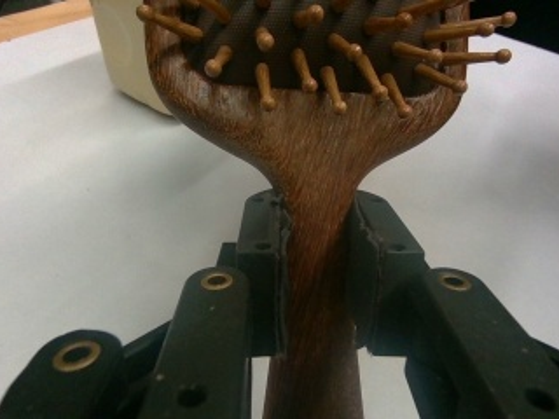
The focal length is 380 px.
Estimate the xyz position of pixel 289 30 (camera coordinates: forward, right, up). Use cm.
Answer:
(8.3, 0.2, 3.9)

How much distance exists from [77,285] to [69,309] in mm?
13

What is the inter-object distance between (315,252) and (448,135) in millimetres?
260

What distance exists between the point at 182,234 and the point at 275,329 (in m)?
0.143

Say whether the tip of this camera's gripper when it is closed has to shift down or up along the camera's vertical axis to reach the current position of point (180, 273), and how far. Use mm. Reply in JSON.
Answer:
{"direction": "down", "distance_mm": 25}

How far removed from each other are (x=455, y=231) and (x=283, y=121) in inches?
7.32

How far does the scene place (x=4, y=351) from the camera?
0.157 m

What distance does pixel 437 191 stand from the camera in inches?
10.12

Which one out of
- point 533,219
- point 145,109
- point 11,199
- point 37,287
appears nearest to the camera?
point 37,287

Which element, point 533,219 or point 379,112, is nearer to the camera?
point 379,112

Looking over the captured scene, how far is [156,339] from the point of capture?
2.72 inches

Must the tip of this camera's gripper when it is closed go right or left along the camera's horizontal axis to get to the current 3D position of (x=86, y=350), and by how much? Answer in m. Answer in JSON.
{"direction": "left", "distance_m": 0.040}

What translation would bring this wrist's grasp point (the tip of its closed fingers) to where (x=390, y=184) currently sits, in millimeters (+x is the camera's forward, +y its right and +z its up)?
(142, 66, 25)

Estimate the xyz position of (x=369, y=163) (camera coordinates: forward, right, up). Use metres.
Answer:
(0.088, 0.021, 0.011)

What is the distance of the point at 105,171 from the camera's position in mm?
233

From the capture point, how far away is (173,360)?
53 mm

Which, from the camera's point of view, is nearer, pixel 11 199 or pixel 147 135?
pixel 11 199

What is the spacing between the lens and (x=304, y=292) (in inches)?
3.45

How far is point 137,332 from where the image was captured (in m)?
0.169

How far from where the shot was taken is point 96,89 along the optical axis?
0.956 feet

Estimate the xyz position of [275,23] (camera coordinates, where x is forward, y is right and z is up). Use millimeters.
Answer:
(82, -1, 40)

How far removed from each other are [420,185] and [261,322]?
212 mm

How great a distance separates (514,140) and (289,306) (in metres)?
0.305

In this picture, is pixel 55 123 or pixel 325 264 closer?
pixel 325 264

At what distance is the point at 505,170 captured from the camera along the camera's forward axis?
28.2 centimetres

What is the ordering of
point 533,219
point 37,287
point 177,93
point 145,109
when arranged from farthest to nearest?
point 145,109
point 533,219
point 37,287
point 177,93

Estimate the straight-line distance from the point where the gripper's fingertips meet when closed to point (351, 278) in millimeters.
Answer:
30
